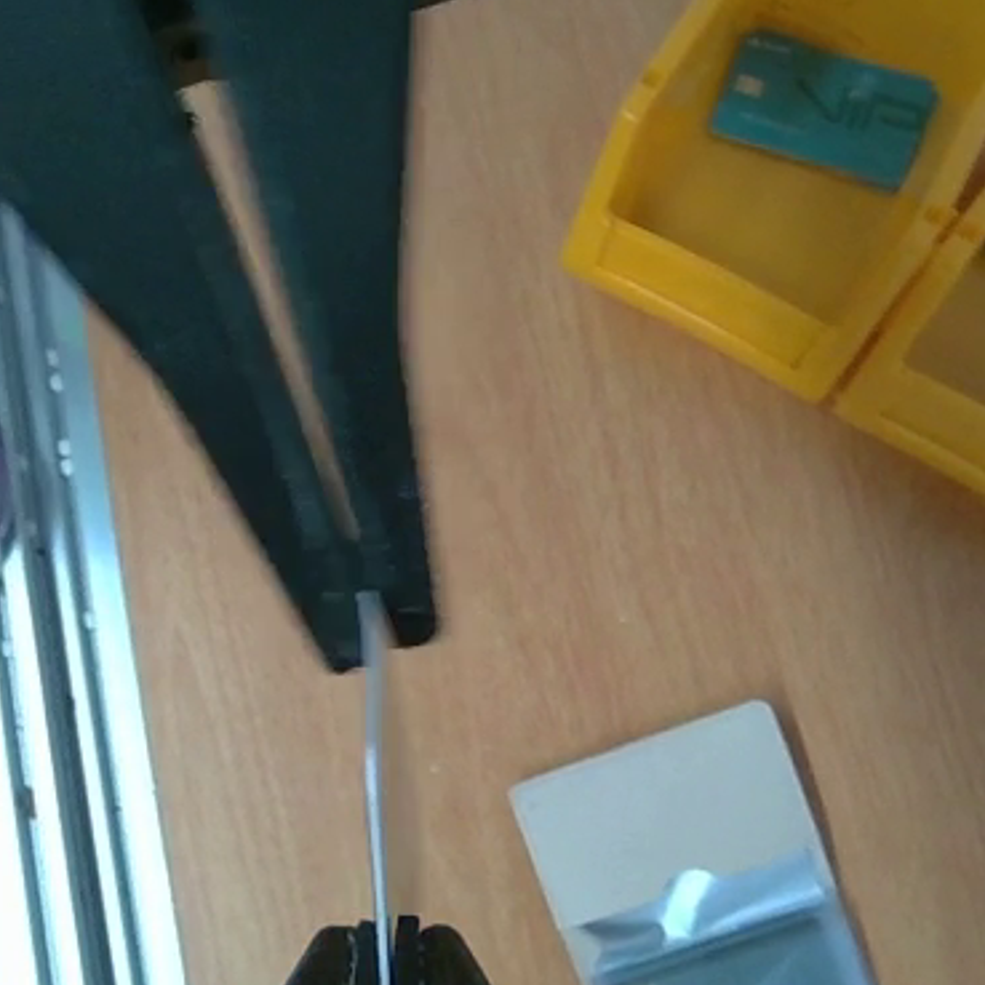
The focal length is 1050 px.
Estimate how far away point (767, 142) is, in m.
0.46
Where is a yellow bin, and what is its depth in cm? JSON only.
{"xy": [756, 252], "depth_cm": 44.9}
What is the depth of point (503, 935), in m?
0.41
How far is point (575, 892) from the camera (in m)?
0.40
